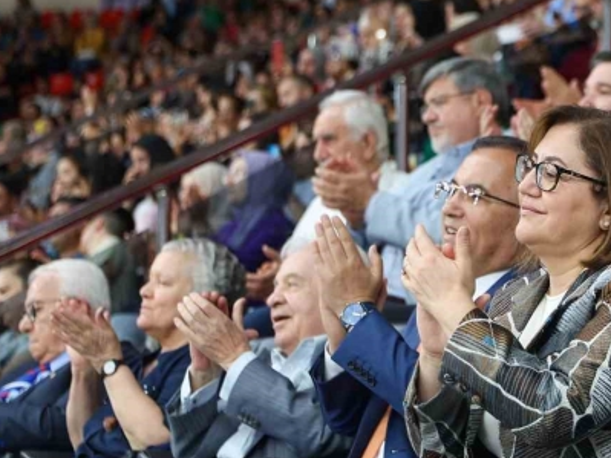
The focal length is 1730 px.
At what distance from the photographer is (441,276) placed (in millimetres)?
2483

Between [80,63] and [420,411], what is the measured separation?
39.9ft

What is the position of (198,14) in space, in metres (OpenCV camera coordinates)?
(-0.86, -1.72, 13.99)

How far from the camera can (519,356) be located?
2351 mm

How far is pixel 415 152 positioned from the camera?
16.5 feet

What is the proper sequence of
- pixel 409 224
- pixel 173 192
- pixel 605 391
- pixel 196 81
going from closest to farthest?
pixel 605 391
pixel 409 224
pixel 173 192
pixel 196 81

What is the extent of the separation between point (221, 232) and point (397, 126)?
2.49 feet

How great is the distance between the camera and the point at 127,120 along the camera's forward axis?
8.33 m

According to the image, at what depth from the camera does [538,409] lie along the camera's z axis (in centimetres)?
230

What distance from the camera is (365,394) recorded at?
3.13 meters

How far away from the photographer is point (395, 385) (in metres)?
2.77

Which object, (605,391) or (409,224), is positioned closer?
(605,391)

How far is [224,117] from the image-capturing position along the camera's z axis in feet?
25.4

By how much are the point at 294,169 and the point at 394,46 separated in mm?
2959

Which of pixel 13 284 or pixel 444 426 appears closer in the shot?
pixel 444 426

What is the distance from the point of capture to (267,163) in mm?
4893

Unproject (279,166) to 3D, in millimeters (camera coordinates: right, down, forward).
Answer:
(-72, -175, 4837)

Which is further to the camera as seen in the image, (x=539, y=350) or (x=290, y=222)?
(x=290, y=222)

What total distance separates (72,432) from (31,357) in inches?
16.1

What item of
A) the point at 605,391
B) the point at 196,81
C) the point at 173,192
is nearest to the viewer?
the point at 605,391

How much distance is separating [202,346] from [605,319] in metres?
1.24

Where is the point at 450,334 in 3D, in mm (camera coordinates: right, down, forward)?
(203, 147, 2401)

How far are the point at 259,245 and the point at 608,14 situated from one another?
158cm
